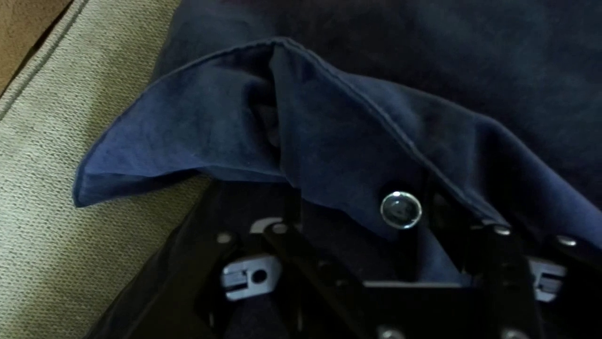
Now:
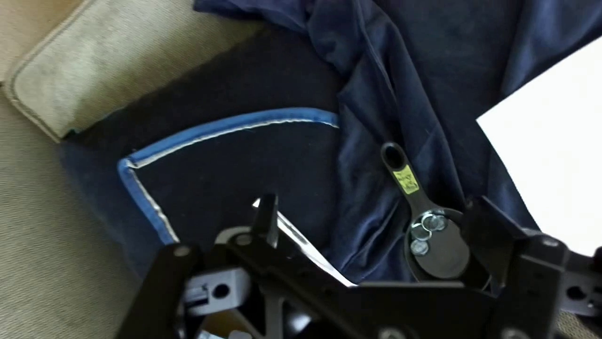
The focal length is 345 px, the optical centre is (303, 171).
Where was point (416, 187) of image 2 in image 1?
out of view
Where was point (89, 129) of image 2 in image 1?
out of view
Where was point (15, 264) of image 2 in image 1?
out of view
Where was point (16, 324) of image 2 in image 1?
out of view
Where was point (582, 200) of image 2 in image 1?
out of view
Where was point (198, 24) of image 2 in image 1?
[96, 220]
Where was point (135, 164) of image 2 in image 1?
out of view
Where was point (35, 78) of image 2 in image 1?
out of view
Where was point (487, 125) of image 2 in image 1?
out of view
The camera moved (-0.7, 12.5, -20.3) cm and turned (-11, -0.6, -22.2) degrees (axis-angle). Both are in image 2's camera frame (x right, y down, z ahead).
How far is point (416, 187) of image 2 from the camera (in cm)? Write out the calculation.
Same point in image 1: out of view, so can't triangulate
Estimated depth ≈ 34.8 cm
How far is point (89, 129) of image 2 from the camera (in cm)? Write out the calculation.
Same point in image 1: out of view, so can't triangulate
Estimated depth ≈ 43.9 cm
